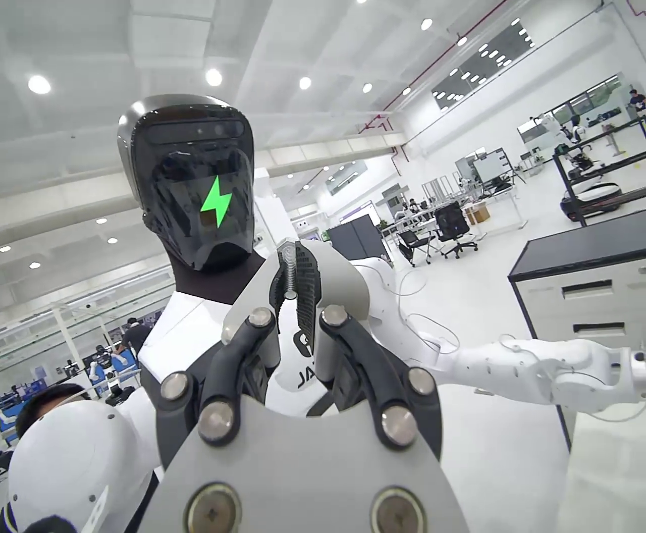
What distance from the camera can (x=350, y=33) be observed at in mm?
3494

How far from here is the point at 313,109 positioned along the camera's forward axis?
485.6cm

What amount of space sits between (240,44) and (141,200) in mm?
4026

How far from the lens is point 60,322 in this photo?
169.04 inches

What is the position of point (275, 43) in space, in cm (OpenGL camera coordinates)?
(-47.1, 300.2, -323.8)

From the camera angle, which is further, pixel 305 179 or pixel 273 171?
pixel 305 179

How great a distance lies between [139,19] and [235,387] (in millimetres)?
3833

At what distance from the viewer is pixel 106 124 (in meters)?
3.228

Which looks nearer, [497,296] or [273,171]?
[497,296]

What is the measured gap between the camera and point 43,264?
433.9cm

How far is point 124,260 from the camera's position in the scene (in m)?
4.889

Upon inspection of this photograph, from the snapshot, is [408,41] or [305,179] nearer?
[408,41]

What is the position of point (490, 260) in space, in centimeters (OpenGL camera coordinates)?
(238.1, -1.9, -307.5)

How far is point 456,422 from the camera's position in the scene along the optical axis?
1220 mm

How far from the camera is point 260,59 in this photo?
3381 millimetres

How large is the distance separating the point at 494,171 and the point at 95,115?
5.884 m

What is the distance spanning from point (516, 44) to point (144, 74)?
608.2cm

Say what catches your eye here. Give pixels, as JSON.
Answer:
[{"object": "small spring", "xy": [290, 275]}]
